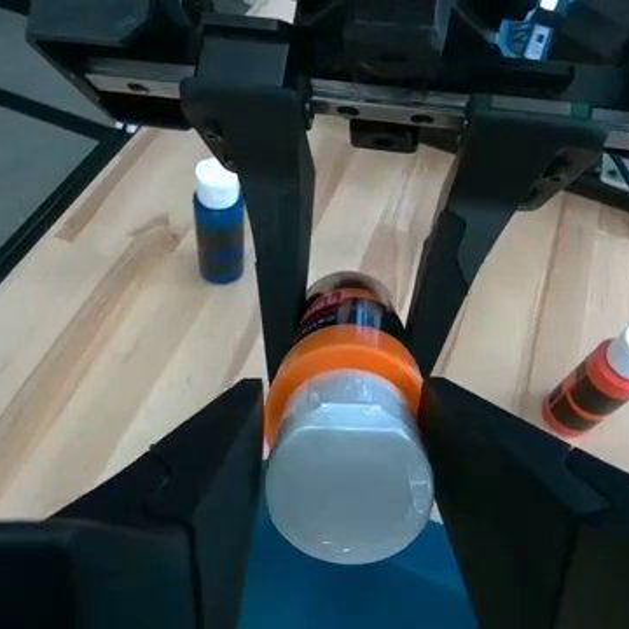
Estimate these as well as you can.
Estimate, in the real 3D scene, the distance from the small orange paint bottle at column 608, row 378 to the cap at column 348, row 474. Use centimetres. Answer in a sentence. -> The Euclidean distance from the small orange paint bottle at column 608, row 378 to the cap at column 348, row 474 measures 28.4 cm.
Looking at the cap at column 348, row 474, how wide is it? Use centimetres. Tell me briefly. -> The cap at column 348, row 474 measures 2.5 cm across.
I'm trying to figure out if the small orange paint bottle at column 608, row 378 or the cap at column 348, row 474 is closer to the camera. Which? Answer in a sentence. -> Of the small orange paint bottle at column 608, row 378 and the cap at column 348, row 474, the camera is closer to the cap.
